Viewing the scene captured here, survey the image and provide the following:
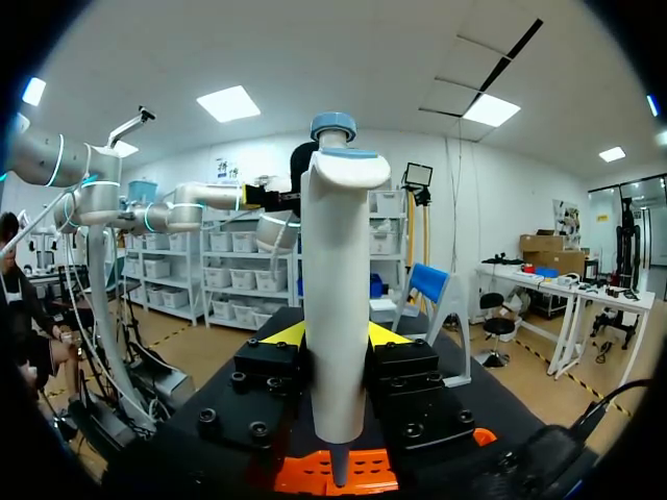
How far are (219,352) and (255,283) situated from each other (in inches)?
35.71

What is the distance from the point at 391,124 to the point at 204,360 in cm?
343.9

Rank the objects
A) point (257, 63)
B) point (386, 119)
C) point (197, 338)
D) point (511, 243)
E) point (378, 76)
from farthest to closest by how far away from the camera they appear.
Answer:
point (511, 243)
point (386, 119)
point (197, 338)
point (378, 76)
point (257, 63)

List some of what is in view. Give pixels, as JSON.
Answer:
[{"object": "white pipette", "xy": [339, 302]}]

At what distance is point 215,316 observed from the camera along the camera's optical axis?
2375mm

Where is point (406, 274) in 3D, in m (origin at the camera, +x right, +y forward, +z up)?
(0.670, 2.059, -0.303)

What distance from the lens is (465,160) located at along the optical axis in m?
2.66

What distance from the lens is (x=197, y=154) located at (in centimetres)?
284.1

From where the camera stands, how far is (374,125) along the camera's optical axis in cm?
260.5

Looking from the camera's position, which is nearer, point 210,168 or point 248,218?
point 248,218

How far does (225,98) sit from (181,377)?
2.52 meters

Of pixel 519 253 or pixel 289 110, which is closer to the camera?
pixel 289 110

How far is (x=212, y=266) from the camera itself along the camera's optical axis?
9.005 feet

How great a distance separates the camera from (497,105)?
63.26 inches

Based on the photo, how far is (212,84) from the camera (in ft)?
4.90

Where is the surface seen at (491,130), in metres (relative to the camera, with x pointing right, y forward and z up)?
(2.154, 2.231, 1.585)

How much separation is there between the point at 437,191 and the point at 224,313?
10.277 ft

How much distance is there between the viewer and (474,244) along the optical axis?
2654mm
